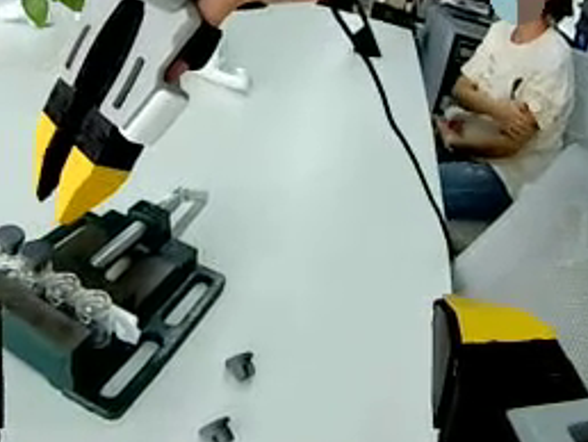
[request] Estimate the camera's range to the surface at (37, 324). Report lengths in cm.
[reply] Approx. 23.4 cm
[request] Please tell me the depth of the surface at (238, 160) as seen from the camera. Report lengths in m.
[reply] Approx. 0.547 m
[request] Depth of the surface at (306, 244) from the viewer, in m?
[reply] Approx. 0.443 m
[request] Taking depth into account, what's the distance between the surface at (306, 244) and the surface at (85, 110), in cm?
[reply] Approx. 25.7 cm
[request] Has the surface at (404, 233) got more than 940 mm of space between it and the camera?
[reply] No
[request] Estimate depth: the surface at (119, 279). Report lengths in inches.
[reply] Approx. 11.9 in
